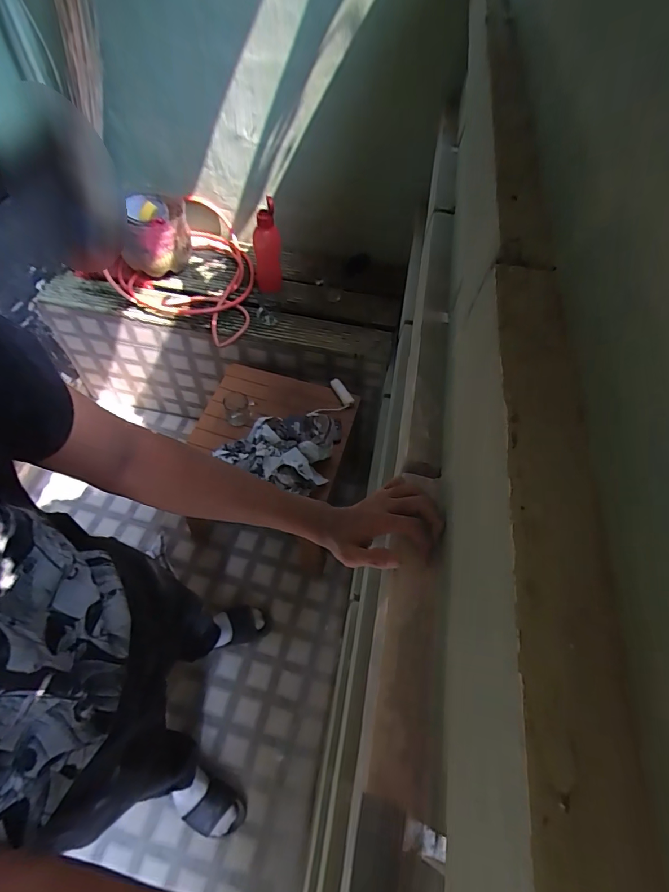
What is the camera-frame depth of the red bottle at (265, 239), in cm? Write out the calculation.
Edge pixels: (267, 196), (275, 293)
True size across the line of sight ≈ 31.6 cm
Size in pixels = sqrt((275 - 267)^2 + (293 - 196)^2) = 97 px
Focal length ≈ 430 px
Distance from the camera = focal length * true size / size in pixels = 430 * 31.6 / 97 = 140.1 cm
